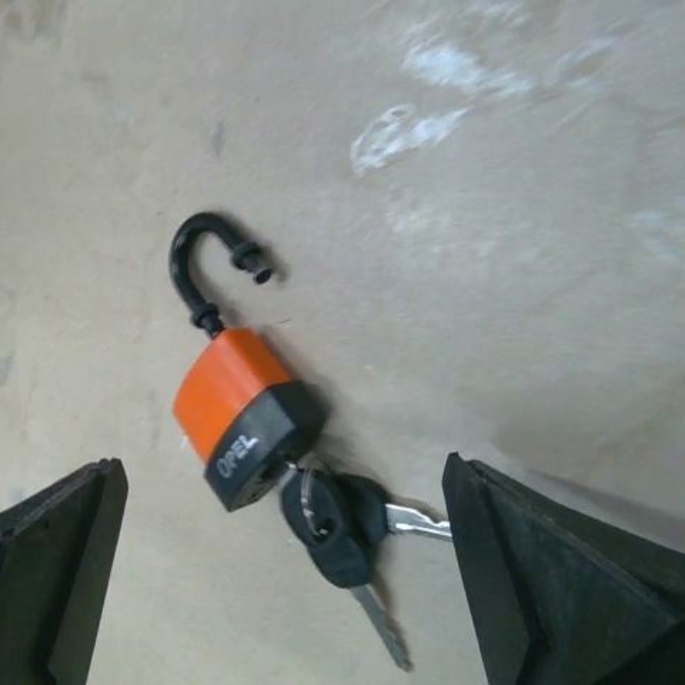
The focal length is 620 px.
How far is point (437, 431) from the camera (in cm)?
17.0
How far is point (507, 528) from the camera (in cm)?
10.7
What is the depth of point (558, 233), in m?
0.142
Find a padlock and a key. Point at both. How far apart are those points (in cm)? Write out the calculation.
Padlock: pixel (250, 414), depth: about 18.2 cm
Key: pixel (326, 528), depth: about 18.1 cm
Offset across the image: about 4.0 cm
Depth offset = 18.2 - 18.1 = 0.1 cm
Straight-line distance = sqrt(offset across the image^2 + depth offset^2) = sqrt(4.0^2 + 0.1^2) = 4.0 cm
